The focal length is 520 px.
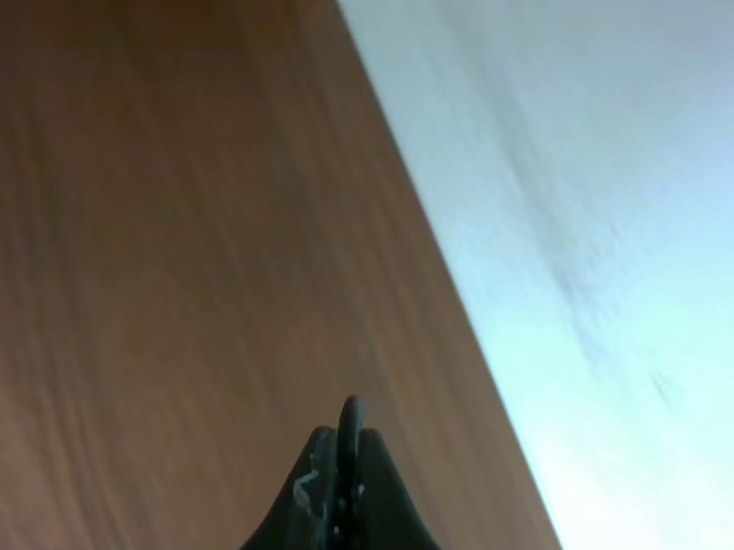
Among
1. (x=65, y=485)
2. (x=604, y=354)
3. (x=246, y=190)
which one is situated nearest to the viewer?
(x=65, y=485)

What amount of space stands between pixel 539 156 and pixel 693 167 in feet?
0.418

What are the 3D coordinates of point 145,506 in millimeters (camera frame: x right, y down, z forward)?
(-145, 151, 332)

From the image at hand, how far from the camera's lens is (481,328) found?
0.590 meters

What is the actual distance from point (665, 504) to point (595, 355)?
0.517 ft

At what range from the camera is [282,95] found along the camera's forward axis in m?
0.503

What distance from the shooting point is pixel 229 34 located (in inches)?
18.92

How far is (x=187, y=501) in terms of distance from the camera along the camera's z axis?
13.76 inches

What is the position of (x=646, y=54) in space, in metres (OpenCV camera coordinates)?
(0.221, -0.175, 0.408)

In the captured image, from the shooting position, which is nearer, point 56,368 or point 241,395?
point 56,368

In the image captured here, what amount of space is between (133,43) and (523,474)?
0.577 m

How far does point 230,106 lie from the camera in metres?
0.459

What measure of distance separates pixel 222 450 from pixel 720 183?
0.429m

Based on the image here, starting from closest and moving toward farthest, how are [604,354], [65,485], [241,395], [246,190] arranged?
[65,485], [241,395], [246,190], [604,354]

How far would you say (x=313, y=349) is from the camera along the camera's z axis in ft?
1.466

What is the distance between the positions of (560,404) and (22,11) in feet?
1.931

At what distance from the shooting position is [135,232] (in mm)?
376

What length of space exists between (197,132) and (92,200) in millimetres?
110

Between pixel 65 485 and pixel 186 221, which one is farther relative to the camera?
pixel 186 221

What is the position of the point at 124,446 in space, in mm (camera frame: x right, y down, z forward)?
(-160, 113, 334)

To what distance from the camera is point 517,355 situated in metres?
0.566

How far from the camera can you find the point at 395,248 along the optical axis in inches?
21.49
